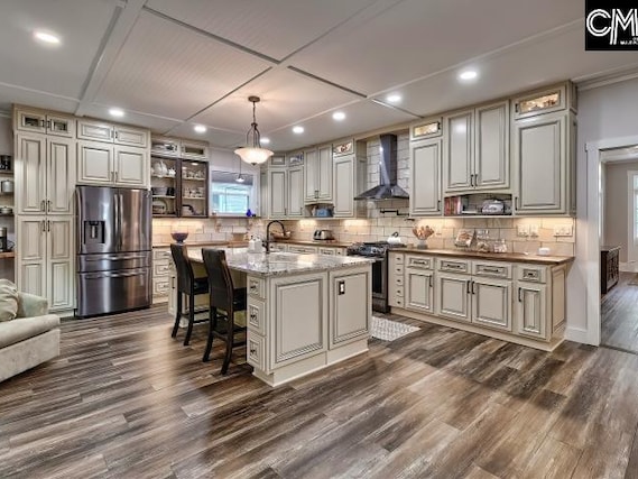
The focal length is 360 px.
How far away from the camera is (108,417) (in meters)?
2.35

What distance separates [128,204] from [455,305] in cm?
453

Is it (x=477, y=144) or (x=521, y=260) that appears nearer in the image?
(x=521, y=260)

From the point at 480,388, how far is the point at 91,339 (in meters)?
3.89

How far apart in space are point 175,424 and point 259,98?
3292mm

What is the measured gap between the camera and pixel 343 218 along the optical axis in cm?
602

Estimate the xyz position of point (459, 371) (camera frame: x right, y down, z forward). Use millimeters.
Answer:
(1194, 1128, 3033)

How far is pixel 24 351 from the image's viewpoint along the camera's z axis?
9.61ft

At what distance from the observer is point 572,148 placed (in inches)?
142

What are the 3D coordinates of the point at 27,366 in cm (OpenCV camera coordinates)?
(-240, 104, 296)

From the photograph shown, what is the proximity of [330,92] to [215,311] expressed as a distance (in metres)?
2.58

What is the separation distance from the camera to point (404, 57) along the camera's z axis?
306 centimetres

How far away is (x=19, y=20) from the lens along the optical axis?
2.54m

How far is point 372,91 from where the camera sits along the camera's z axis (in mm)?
3867

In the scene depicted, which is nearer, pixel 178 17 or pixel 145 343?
pixel 178 17

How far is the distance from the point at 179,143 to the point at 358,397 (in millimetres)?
5141

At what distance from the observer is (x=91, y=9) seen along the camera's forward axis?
2409 mm

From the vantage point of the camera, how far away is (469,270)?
401 cm

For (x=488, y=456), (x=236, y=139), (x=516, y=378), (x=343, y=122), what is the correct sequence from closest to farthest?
(x=488, y=456) → (x=516, y=378) → (x=343, y=122) → (x=236, y=139)

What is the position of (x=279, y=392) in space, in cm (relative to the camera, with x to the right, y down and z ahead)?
(-30, 115, 269)

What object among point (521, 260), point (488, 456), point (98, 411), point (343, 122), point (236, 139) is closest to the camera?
point (488, 456)

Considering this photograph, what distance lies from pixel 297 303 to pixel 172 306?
2.48 metres
